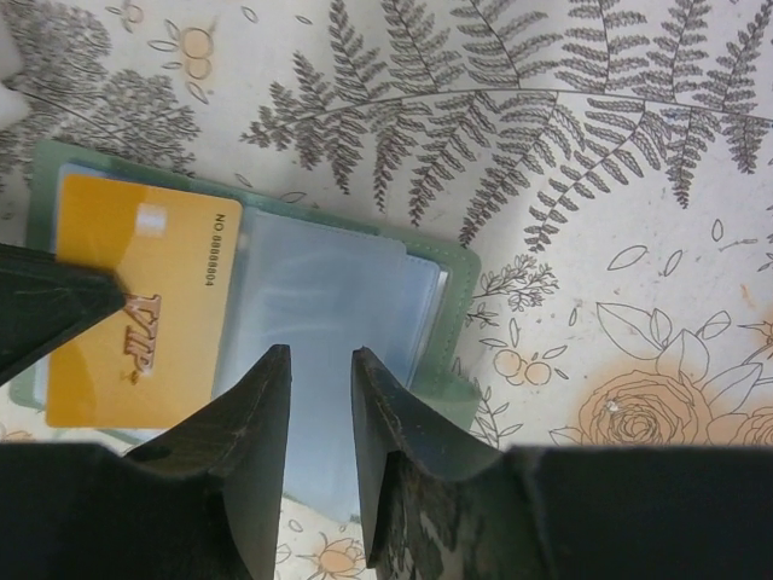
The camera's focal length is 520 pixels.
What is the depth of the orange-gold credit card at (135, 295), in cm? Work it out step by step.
Actual span: about 8.2 cm
Endpoints: (115, 427), (153, 187)
Span in the image = sqrt((153 - 115)^2 + (427 - 187)^2) = 243 px
Distance from the camera = focal length * actual span / span in the image = 520 * 8.2 / 243 = 17.5 cm
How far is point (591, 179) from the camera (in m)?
0.161
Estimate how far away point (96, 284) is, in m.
0.160
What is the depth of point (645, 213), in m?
0.160
